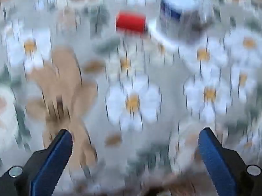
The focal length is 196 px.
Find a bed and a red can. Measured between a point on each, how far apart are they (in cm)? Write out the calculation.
Bed: pixel (7, 22), depth ≈ 29.1 cm
Red can: pixel (131, 23), depth ≈ 26.8 cm
Difference in the image plane ≈ 23.3 cm
Depth difference = 29.1 - 26.8 = 2.3 cm
Straight-line distance = √(difference in the image plane² + depth difference²) = √(23.3² + 2.3²) = 23.4 cm
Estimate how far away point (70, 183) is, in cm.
21.5
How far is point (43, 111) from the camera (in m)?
0.224
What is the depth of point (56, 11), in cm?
30.0
